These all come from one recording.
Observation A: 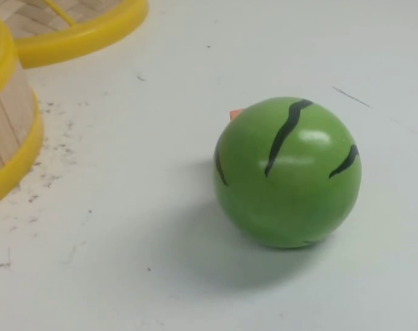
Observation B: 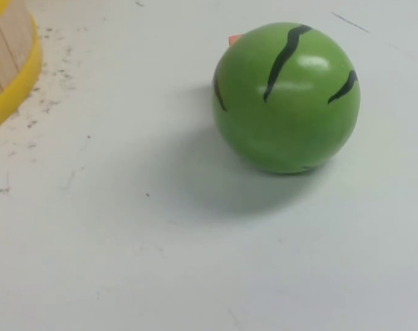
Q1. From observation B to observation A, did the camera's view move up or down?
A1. Up

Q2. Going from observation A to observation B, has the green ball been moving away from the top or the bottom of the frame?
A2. The bottom

